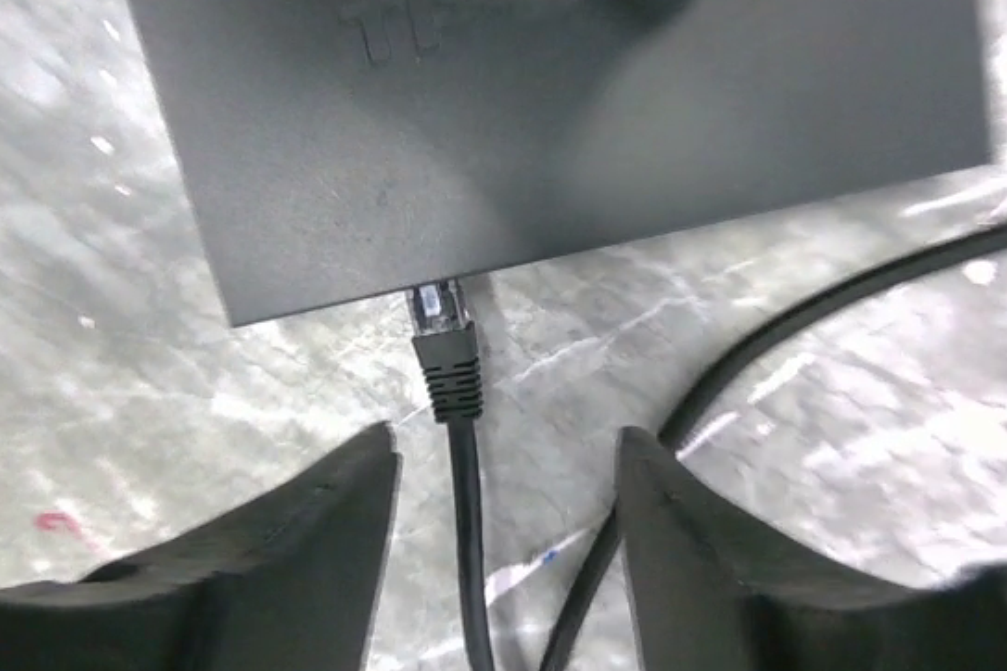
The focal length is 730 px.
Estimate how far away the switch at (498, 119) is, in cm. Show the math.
Actual span ≈ 16.1 cm
Opposite edges: (167, 119), (989, 119)
Span in the image = 989 - 167 = 822 px
Distance from the camera = focal length · actual span / span in the image = 730 · 16.1 / 822 = 14.3 cm
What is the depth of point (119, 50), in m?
0.168
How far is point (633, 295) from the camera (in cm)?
17.4
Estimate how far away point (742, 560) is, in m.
0.080
